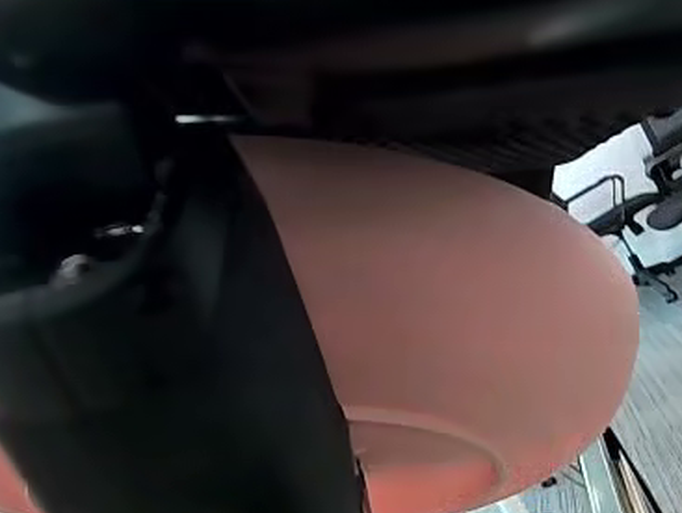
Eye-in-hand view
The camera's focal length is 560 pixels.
Please report the distance between the lens and the surface at (313, 376). Report lengths in cm. A rough figure will do. Answer: About 6 cm.
what depth is the surface at (367, 103) at
Report lengths in cm. A rough figure will do. Answer: About 6 cm.
please estimate depth for the surface at (394, 125)
Report lengths in cm. A rough figure will do. Answer: About 6 cm.
Give me the range from the camera to the surface at (409, 292). Report lengths in cm. A rough figure will do. Answer: About 7 cm.
Relative to the camera, is the surface at (498, 305) farther off than the surface at (21, 56)? Answer yes or no. Answer: Yes.
